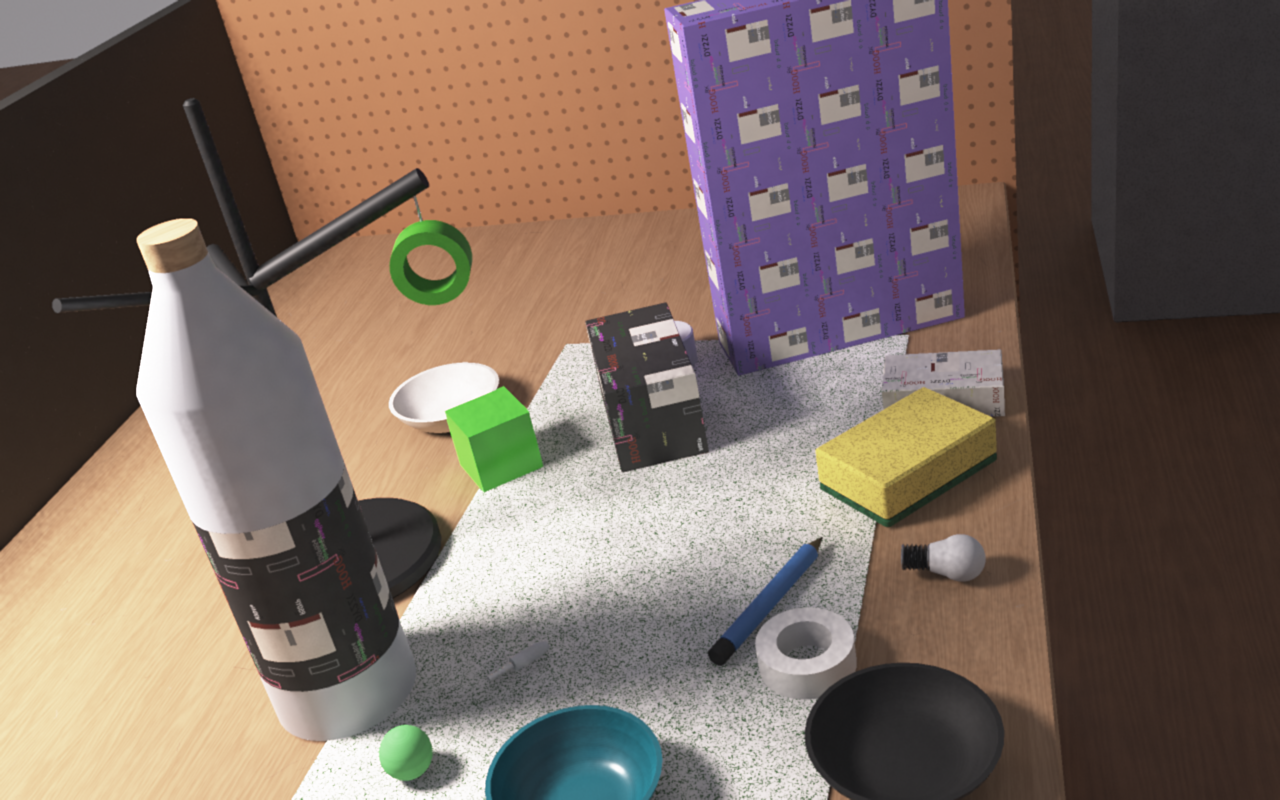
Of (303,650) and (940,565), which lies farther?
(940,565)

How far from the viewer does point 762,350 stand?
1.03 meters

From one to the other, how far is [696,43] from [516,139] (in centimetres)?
48.4

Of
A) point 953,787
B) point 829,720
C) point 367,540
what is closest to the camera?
point 953,787

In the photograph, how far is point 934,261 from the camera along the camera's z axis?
1.03 metres

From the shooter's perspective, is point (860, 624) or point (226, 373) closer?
point (226, 373)

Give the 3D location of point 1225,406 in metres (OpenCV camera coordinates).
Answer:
(0.936, 0.010, 2.063)

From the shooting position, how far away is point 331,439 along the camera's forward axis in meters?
0.71

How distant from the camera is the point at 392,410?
3.424ft

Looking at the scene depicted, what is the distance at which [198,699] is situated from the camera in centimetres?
81.9

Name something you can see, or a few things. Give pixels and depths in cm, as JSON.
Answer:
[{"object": "box", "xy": [948, 378], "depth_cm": 93.5}]

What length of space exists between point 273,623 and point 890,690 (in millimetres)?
342

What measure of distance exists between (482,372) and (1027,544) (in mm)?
478

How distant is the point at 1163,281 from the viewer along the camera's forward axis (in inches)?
89.66

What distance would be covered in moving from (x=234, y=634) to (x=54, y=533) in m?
0.25

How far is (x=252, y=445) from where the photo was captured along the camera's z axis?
0.66 m

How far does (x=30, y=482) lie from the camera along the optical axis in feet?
3.44

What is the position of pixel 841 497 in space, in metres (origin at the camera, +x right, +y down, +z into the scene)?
(0.136, 0.066, 0.871)
